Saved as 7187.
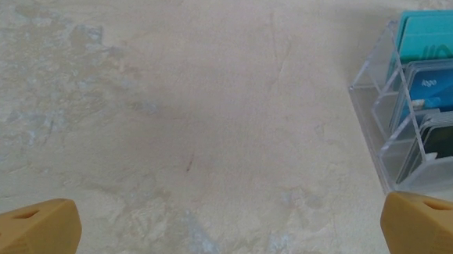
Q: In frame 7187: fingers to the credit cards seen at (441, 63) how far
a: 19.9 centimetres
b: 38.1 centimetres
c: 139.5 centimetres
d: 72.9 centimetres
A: a
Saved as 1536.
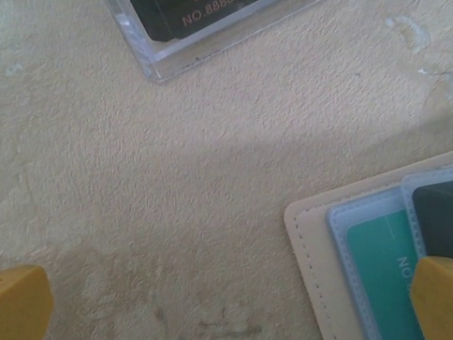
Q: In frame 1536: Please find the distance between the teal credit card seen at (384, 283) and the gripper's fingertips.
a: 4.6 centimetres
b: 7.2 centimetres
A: a
